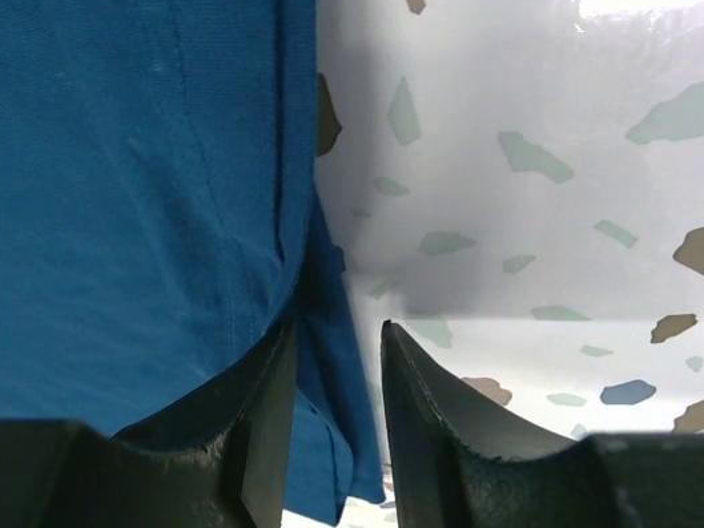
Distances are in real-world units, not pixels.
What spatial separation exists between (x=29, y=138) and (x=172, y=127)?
48 millimetres

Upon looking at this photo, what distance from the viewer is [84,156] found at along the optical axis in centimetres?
13.6

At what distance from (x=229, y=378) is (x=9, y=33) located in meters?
0.092

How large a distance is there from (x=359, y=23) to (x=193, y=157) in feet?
0.159

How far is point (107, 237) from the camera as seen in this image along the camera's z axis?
157 mm

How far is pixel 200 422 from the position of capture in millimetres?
77

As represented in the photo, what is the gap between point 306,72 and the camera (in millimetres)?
101

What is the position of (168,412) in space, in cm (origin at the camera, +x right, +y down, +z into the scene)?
(-2.9, 2.4, 8.3)

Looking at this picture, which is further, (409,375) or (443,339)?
(443,339)

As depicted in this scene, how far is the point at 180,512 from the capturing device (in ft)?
0.176

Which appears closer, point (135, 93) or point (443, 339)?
point (135, 93)

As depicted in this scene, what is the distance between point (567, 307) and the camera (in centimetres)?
13.9

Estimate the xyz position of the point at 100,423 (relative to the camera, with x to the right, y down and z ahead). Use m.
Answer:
(-0.124, 0.079, 0.253)

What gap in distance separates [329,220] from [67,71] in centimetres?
7.0

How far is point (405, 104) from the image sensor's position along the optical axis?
0.109m

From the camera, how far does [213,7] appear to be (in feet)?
0.312

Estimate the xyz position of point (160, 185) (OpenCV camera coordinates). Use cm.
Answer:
(-4.9, -2.0, 13.2)

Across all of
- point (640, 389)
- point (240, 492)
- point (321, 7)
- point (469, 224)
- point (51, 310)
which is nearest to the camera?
point (240, 492)

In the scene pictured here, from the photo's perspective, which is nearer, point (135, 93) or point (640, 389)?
point (135, 93)

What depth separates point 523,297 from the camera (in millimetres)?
140

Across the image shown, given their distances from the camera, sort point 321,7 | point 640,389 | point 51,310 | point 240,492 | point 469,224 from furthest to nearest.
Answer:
point 51,310 > point 640,389 > point 469,224 > point 321,7 > point 240,492

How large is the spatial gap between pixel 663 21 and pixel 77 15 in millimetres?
109
